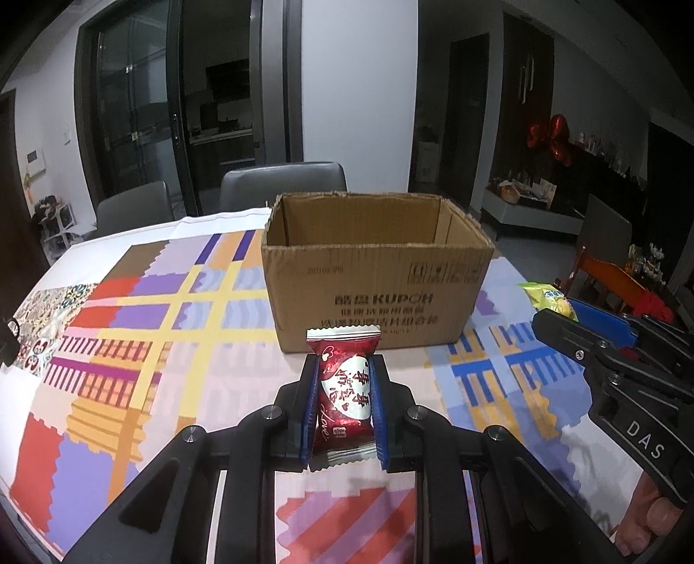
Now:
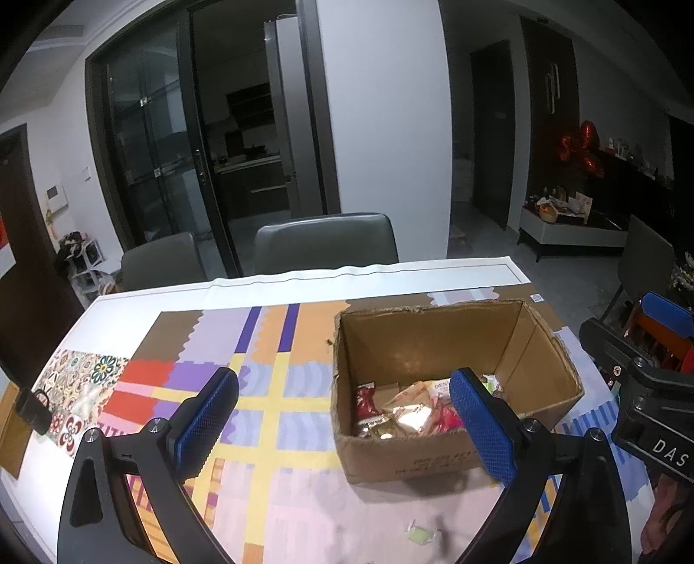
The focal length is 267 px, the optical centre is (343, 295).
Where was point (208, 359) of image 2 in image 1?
[171, 271]
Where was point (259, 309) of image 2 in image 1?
[220, 235]
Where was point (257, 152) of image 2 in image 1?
[230, 126]
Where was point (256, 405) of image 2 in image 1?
[208, 298]
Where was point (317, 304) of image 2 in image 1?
hidden
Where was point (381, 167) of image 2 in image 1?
[345, 136]
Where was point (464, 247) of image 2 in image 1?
hidden
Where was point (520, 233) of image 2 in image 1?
[482, 213]
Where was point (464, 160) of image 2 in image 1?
[433, 143]
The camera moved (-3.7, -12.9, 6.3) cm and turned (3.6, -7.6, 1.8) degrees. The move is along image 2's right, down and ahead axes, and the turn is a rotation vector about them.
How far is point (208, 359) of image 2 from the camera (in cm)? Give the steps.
In image 1: (171, 271)
Lens distortion: too large to triangulate
Estimated depth ≈ 44.7 cm
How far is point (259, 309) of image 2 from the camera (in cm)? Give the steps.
In image 1: (220, 235)
Lens distortion: too large to triangulate
Estimated depth ≈ 55.7 cm
